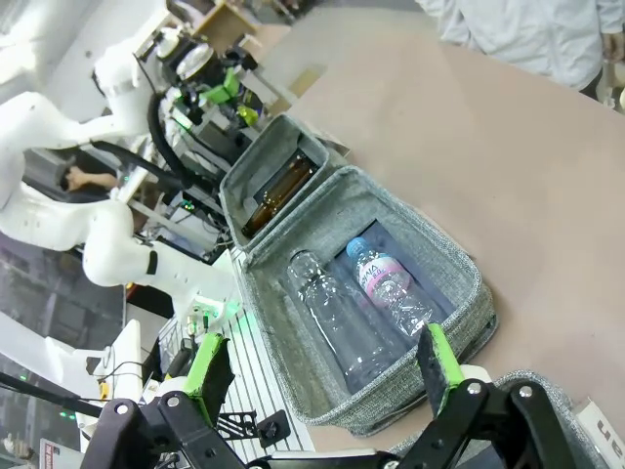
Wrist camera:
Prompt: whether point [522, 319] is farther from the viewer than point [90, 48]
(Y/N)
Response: N

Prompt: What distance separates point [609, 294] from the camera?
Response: 0.265m

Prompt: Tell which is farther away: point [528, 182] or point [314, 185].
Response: point [314, 185]

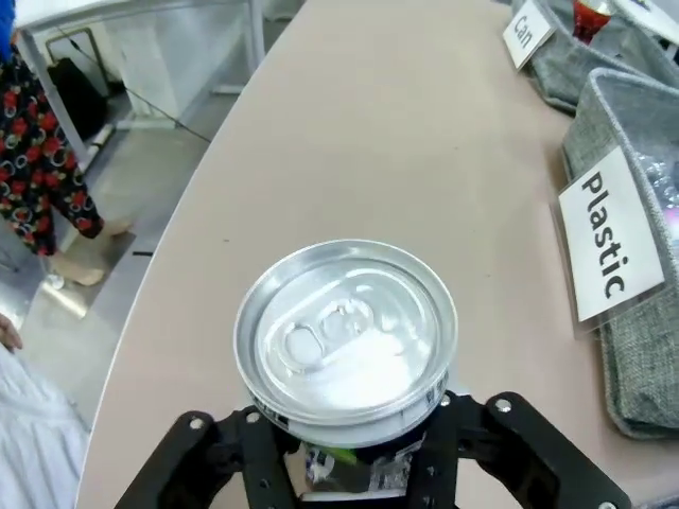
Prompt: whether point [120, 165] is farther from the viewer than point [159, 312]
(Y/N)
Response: Y

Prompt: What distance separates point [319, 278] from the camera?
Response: 0.118m

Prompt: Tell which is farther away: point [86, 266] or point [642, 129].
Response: point [86, 266]

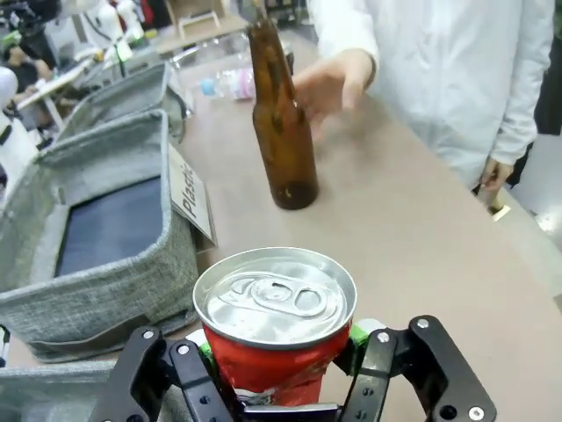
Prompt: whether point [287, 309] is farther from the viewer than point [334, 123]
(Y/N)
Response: N

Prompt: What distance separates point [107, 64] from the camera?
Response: 1.746m

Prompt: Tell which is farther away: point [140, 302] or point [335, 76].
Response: point [335, 76]

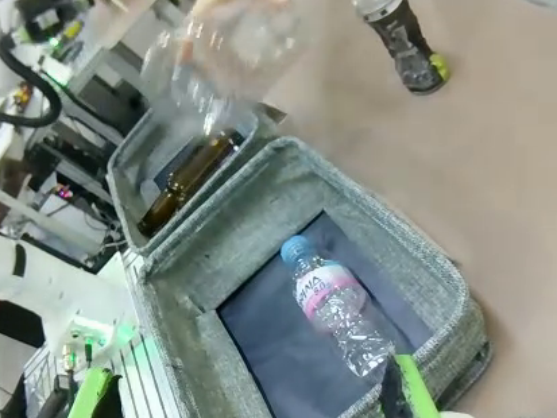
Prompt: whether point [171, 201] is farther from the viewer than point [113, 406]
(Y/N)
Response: Y

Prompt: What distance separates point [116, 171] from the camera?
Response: 0.743m

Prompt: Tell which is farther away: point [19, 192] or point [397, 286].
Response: point [19, 192]

